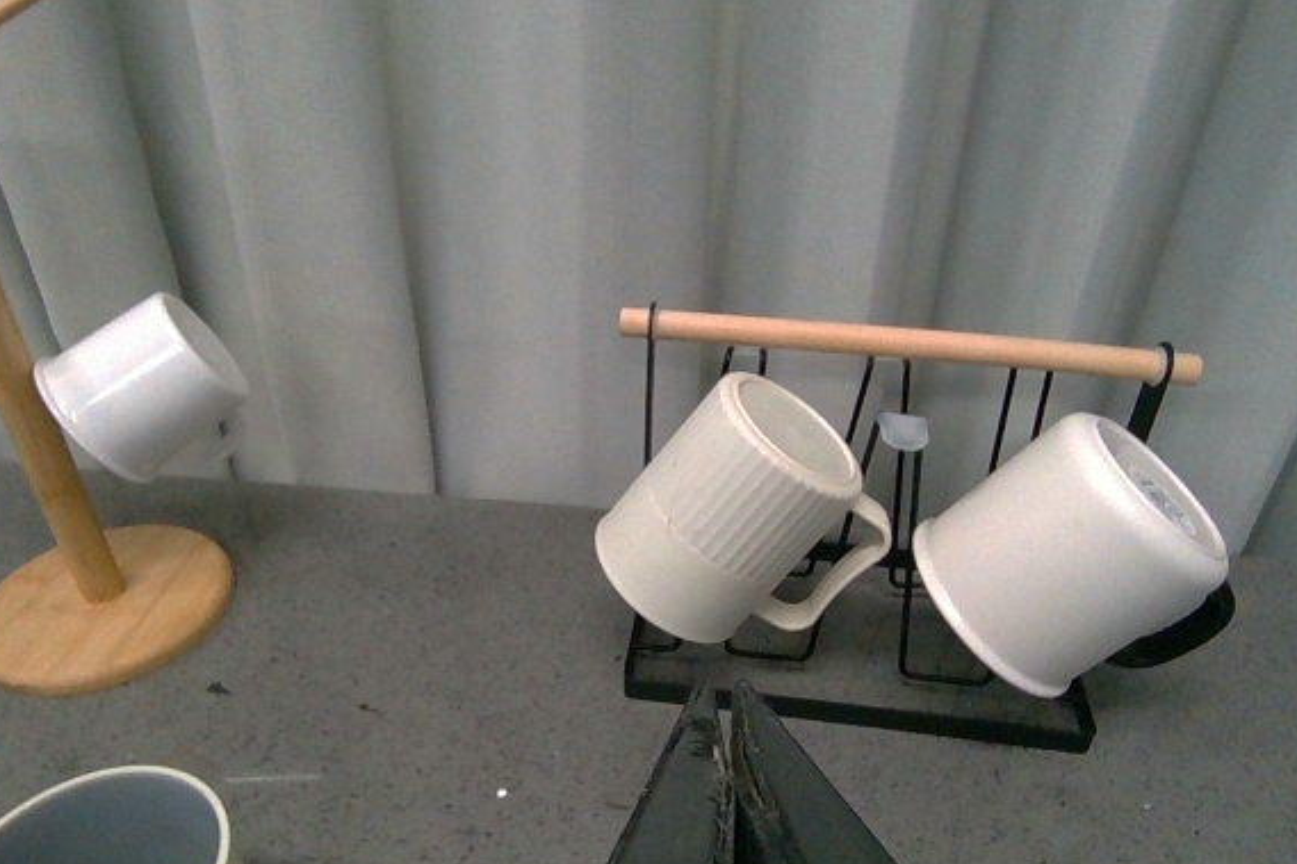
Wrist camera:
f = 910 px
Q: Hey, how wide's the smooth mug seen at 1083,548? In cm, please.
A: Around 11.1 cm across.
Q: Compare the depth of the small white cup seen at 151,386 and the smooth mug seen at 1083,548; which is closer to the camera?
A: The smooth mug is in front.
